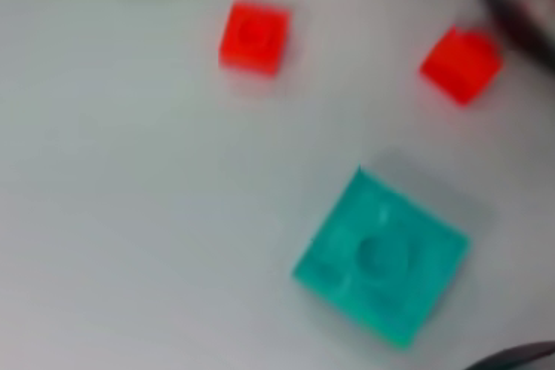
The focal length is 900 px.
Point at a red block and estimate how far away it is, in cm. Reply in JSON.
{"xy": [257, 28], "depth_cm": 23.7}
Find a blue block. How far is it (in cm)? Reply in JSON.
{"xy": [383, 259], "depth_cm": 21.5}
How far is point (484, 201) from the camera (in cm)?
22.8
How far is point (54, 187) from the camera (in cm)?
23.8
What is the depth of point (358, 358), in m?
0.221
